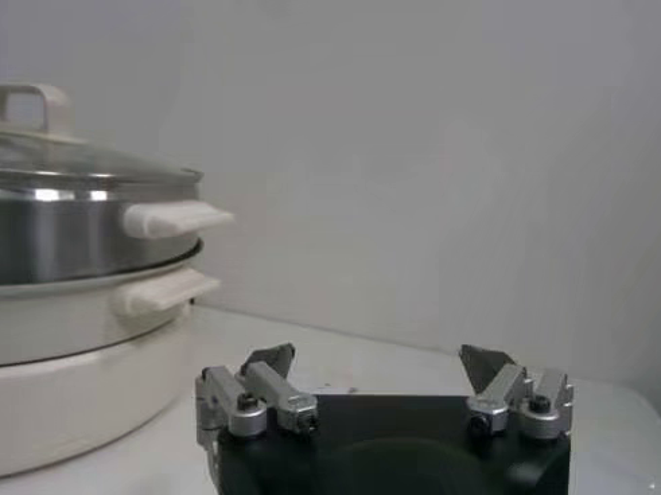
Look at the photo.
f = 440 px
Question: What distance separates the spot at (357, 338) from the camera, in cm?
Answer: 62.5 centimetres

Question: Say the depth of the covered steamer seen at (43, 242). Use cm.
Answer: 29.6 centimetres

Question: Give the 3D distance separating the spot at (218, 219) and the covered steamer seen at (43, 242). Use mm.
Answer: 125 millimetres

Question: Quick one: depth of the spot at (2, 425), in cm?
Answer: 30.5 centimetres

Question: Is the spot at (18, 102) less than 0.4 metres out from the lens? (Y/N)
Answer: N

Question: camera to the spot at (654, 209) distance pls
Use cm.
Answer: 49.0 centimetres

